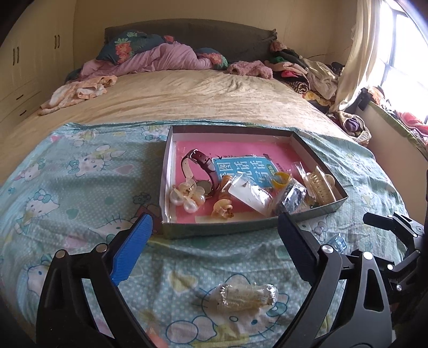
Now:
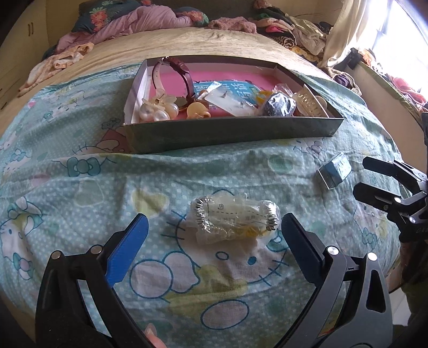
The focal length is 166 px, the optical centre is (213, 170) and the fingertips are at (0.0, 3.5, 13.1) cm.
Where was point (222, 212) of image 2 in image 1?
[237, 293]
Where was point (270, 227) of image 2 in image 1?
[269, 303]
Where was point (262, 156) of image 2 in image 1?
[271, 248]
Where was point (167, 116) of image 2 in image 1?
[195, 205]
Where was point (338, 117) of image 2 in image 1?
[343, 197]
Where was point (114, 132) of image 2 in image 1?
[146, 209]
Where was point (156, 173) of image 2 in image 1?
[188, 259]
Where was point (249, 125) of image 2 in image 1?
[264, 223]
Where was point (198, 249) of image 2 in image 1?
[217, 314]
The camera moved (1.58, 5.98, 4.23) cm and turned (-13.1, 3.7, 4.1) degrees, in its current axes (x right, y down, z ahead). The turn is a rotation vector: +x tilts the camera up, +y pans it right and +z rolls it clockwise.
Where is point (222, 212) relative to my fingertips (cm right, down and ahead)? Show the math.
Match in image 1: (237, 293)
Lens distortion: too large to triangulate
Depth by eye ≈ 11.6 cm
Right of the camera = (x − centre x) × depth / focal length = (222 − 213) × 11.6 / 166 = 0.6 cm
Down from the camera = (y − centre y) × depth / focal length = (212 − 170) × 11.6 / 166 = 2.9 cm
From the fingertips = (right, down, depth) − fingertips = (0.6, 2.9, 11.6) − (0.0, 3.5, 13.1) = (0.6, -0.6, -1.5) cm
Would the fingertips close on that exact spot? yes
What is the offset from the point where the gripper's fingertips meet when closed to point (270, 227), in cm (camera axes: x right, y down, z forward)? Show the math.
Match in image 1: (269, 303)
Lens distortion: too large to triangulate
Depth by eye ≈ 11.3 cm
Right of the camera ≈ 4.2 cm
Down from the camera ≈ 4.2 cm
From the fingertips = (right, down, depth) − fingertips = (4.2, 4.2, 11.3) − (0.0, 3.5, 13.1) = (4.2, 0.7, -1.8) cm
Would the fingertips close on that exact spot? maybe
